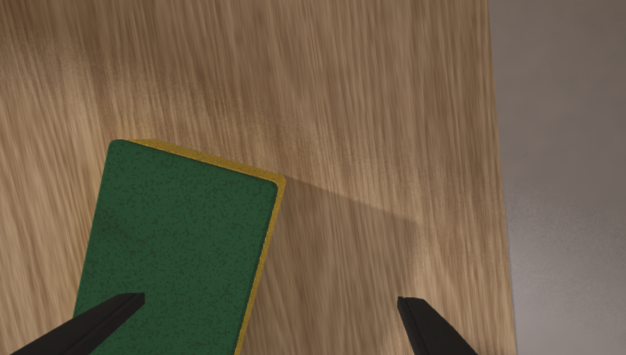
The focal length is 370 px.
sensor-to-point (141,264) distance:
15.4 cm
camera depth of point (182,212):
15.0 cm
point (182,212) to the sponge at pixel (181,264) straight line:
2.2 cm
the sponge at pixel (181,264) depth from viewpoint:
15.3 cm
